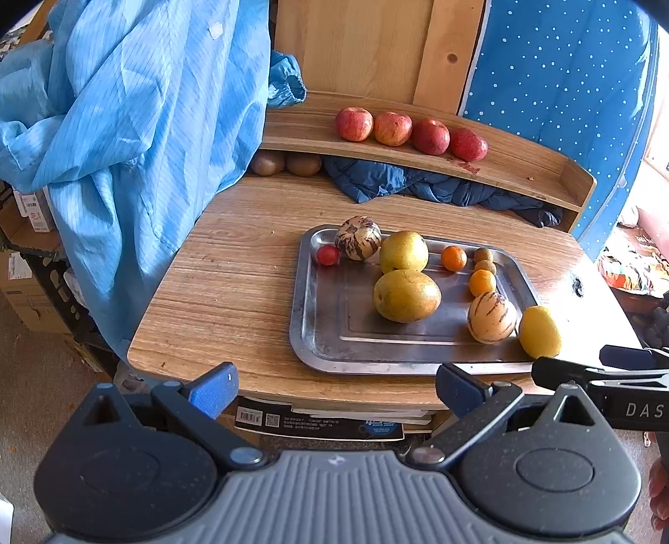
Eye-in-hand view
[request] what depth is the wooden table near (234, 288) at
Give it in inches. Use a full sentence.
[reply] The range from the camera to the wooden table near (234, 288) is 12.0 inches.
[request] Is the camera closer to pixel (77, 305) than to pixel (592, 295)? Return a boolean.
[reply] False
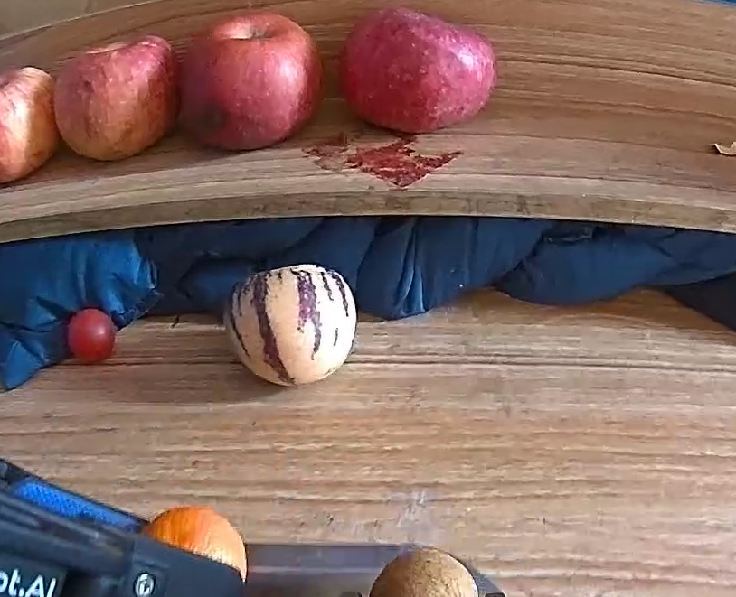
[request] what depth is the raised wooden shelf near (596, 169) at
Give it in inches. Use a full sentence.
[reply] The range from the camera to the raised wooden shelf near (596, 169) is 10.8 inches.
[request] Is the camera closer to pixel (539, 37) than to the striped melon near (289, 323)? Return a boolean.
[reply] False
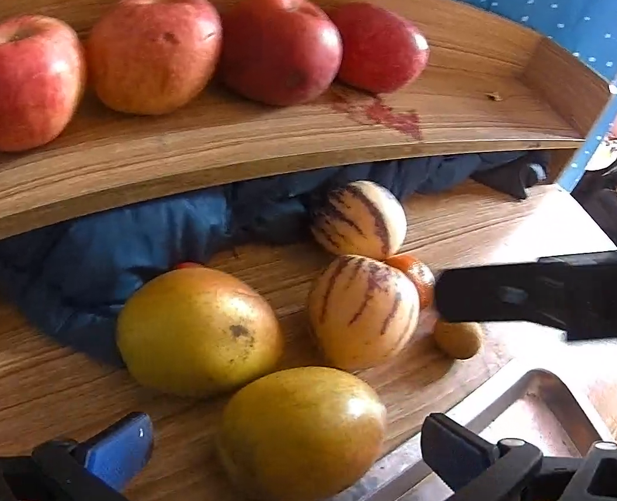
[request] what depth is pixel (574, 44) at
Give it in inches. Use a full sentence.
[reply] The range from the camera to pixel (574, 44) is 15.6 inches.
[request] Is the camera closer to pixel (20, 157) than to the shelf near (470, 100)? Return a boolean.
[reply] True
